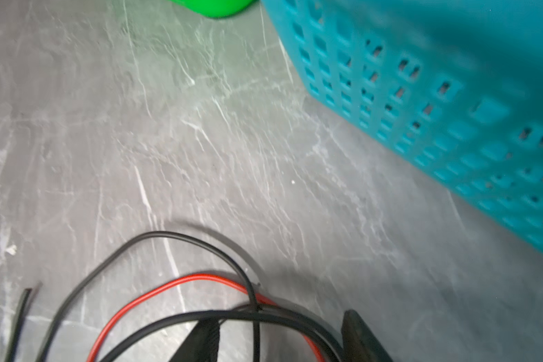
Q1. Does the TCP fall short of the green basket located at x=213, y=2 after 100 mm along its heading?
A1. Yes

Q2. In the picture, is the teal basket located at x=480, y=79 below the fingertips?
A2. No

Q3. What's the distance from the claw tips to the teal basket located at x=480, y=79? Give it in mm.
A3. 96

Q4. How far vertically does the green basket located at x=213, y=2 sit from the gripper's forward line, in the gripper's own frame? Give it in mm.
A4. 126 up

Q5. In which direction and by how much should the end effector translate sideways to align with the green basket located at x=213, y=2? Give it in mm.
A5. 53 to the left

